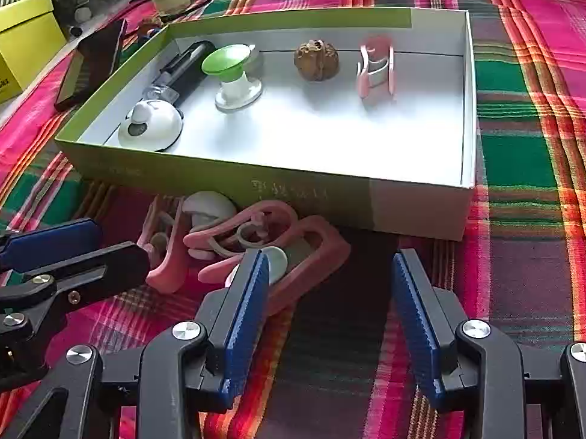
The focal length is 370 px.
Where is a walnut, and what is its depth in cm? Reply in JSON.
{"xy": [317, 57], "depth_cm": 22.4}
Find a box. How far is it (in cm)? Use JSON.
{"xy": [387, 163], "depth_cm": 18.2}
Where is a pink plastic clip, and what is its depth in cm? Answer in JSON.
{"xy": [377, 68], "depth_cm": 22.0}
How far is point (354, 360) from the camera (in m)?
0.122
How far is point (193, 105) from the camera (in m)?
0.247
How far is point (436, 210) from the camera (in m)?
0.134
